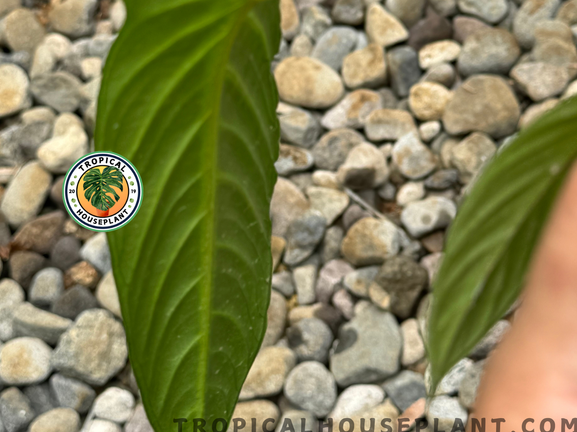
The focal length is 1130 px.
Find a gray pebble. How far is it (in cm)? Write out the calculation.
Position in the image: (366, 346)
Edge pixels: (346, 385), (385, 312)
Apparent span = √((385 − 346)² + (385 − 312)²) = 83 px
Actual span ≈ 3.2 cm
Depth = focal length × actual span / apparent span = 1130 × 3.2 / 83 = 43.6 cm
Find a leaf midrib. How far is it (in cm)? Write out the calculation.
Position in the image: (210, 205)
Edge pixels: (200, 406), (250, 0)
Apparent span = √((250 − 200)² + (406 − 0)²) = 409 px
Actual span ≈ 10.0 cm
Depth = focal length × actual span / apparent span = 1130 × 10.0 / 409 = 27.6 cm
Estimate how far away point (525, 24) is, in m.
0.499
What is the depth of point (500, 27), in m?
0.508
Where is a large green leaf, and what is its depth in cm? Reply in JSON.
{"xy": [200, 159], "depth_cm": 27.1}
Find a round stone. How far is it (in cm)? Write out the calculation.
Position in the image: (482, 107)
Edge pixels: (443, 112), (518, 103)
Apparent span = √((518 − 443)² + (112 − 103)²) = 76 px
Actual span ≈ 3.2 cm
Depth = focal length × actual span / apparent span = 1130 × 3.2 / 76 = 47.6 cm
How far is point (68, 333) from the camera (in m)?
0.455
